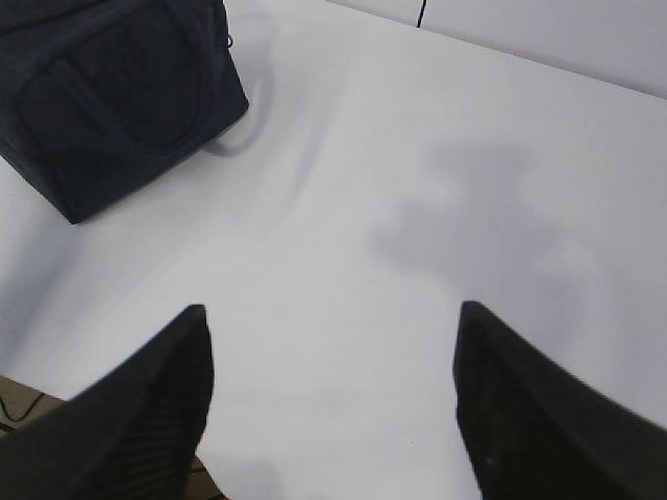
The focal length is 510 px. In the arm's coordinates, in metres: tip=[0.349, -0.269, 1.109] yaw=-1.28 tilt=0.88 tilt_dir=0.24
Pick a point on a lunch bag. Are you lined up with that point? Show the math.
Lunch bag: pixel (116, 94)
Where the gripper would land, going straight down: (300, 443)
Offset right in the image ≈ -0.161 m
Offset up in the image ≈ 0.265 m
Image right, in the arm's axes = (cos(yaw), sin(yaw)) = (cos(-1.28), sin(-1.28)) = (0.287, -0.958)
Image up, in the arm's axes = (-sin(yaw), cos(yaw)) = (0.958, 0.287)
Move = offset right * image right + offset up * image up = -0.161 * (0.287, -0.958) + 0.265 * (0.958, 0.287) = (0.208, 0.230) m
Goal = tip + move = (0.349, -0.269) + (0.208, 0.230) = (0.557, -0.039) m
Length of the move = sqrt(0.208^2 + 0.230^2) = 0.310 m
Lined up (within 0.02 m)? 0.310 >= 0.02, so no
